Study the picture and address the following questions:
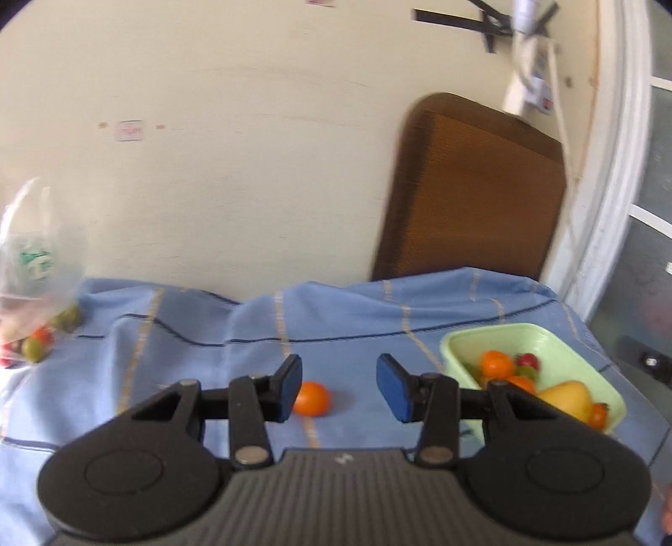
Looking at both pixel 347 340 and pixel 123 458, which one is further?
pixel 347 340

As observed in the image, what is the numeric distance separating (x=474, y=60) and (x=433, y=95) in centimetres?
10.9

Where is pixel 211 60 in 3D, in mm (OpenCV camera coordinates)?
(-140, -242, 244)

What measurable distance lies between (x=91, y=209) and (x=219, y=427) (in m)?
0.296

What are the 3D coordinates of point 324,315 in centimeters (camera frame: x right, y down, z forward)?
(-2.3, 3.1, 36.4)

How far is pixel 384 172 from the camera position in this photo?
365mm

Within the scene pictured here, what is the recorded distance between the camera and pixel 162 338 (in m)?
0.262

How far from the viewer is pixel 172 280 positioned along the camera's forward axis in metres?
0.357

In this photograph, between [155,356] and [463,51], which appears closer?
[155,356]

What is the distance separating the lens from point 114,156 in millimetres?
258

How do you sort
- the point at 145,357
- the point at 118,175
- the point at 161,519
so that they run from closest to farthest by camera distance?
the point at 161,519, the point at 145,357, the point at 118,175

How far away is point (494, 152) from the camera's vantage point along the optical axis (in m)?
0.361

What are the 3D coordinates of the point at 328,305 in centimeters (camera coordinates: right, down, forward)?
(-1.8, 1.9, 36.6)

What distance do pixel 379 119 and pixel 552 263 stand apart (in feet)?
1.553

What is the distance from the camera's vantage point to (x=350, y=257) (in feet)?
1.356

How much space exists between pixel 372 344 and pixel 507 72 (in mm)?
428

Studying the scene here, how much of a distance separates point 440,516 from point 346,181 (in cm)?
36.0

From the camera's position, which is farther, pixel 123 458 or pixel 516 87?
pixel 516 87

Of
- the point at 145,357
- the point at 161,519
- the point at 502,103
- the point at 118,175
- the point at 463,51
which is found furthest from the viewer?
the point at 502,103

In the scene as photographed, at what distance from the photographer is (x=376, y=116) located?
12.87 inches

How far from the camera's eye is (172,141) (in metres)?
0.277

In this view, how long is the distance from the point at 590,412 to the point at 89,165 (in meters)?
0.571

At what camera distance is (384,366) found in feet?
0.422
